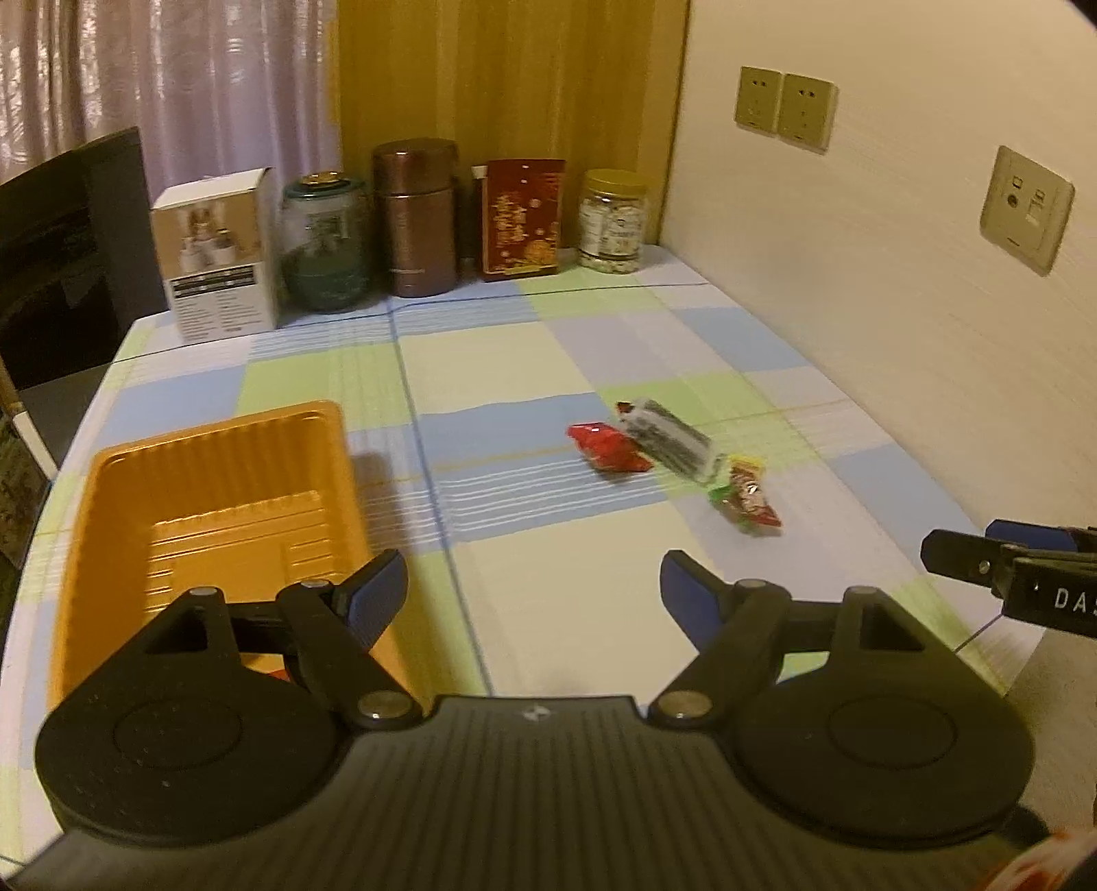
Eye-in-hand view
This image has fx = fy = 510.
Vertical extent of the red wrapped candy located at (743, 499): 3.2 cm
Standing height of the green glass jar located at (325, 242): 16.2 cm
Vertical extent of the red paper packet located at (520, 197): 15.8 cm
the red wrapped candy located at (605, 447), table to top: 4.0 cm
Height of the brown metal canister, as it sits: 19.0 cm
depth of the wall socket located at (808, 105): 44.0 cm
